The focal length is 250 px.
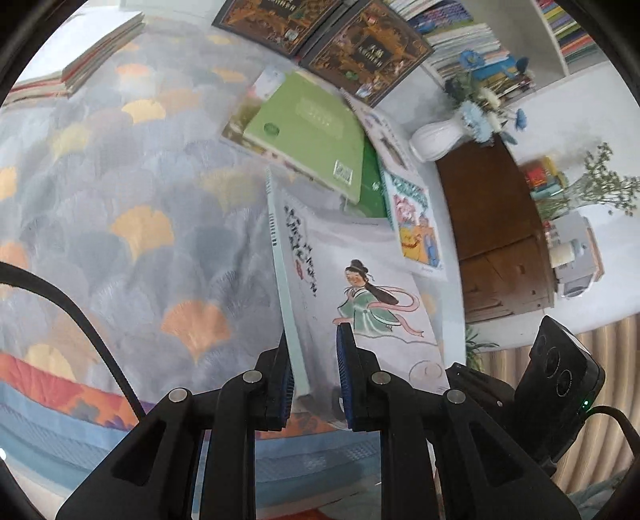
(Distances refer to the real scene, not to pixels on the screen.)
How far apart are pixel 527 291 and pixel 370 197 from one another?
0.835m

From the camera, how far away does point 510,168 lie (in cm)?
41.8

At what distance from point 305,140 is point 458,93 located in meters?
0.430

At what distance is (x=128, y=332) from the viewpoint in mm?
140

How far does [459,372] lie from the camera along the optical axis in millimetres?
176

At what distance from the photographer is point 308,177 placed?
0.291 m

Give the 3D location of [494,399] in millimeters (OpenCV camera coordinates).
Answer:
(152, 114, 145)

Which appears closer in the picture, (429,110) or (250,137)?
(250,137)

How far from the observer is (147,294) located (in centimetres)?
15.7

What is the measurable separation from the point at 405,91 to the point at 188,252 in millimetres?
606

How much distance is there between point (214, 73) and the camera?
0.248 metres

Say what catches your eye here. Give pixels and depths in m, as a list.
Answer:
- white vase (435,139): 0.488 m
- green book (307,128): 0.310 m
- tablecloth (139,199): 0.167 m

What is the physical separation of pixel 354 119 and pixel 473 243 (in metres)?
0.385

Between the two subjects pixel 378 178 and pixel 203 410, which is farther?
pixel 378 178

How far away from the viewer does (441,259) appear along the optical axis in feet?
1.400

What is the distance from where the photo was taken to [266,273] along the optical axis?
22.5cm

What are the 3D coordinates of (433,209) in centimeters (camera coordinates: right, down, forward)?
(26.5, -12.8, 50.3)

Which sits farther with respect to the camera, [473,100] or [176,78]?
[473,100]
